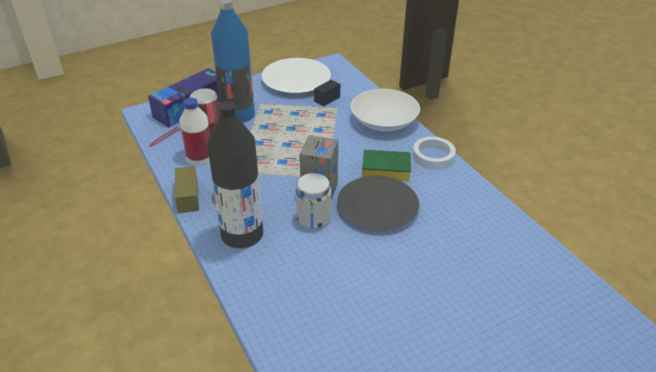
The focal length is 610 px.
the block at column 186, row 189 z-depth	1.31 m
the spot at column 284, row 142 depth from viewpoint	1.52 m
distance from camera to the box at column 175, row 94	1.57 m
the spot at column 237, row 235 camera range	1.22 m
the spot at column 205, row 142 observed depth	1.42 m
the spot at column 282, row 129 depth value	1.57 m
